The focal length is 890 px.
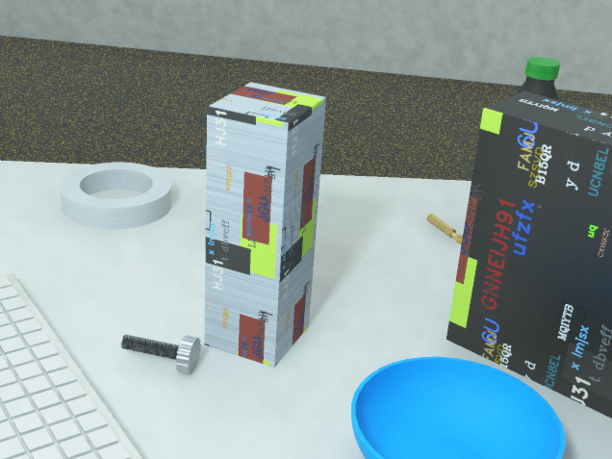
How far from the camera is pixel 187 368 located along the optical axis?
0.68 meters

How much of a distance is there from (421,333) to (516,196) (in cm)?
15.8

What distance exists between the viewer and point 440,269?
862mm

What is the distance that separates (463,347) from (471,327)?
2.3 centimetres

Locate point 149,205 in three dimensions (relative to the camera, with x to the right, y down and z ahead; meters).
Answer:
(-0.158, -0.024, 0.901)

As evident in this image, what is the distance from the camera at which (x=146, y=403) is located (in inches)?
25.77

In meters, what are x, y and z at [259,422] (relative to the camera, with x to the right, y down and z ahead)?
(-0.034, 0.140, 0.644)

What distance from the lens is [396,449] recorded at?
2.037ft

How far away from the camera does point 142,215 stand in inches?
35.43

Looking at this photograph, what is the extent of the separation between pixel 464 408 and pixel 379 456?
0.12 meters

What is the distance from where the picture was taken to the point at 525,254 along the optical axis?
2.223 feet

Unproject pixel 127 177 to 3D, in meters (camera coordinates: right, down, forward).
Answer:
(-0.195, -0.057, 0.972)

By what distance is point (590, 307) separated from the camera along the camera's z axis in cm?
65.6

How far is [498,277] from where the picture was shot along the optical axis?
700 mm

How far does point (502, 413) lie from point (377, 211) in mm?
368

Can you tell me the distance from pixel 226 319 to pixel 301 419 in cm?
10.4

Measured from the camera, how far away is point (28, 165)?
102.2 centimetres
